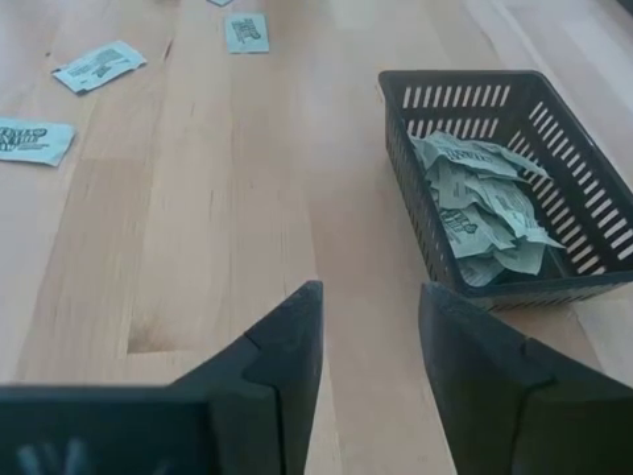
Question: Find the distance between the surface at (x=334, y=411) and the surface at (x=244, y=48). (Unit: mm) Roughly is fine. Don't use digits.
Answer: two hundred ninety-seven millimetres

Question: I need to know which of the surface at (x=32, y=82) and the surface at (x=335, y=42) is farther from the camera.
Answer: the surface at (x=335, y=42)

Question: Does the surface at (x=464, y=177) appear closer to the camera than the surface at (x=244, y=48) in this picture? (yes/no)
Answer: yes

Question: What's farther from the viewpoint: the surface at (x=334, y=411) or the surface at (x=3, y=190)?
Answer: the surface at (x=3, y=190)

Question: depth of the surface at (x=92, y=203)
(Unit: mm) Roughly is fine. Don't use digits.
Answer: two hundred fifty-three millimetres

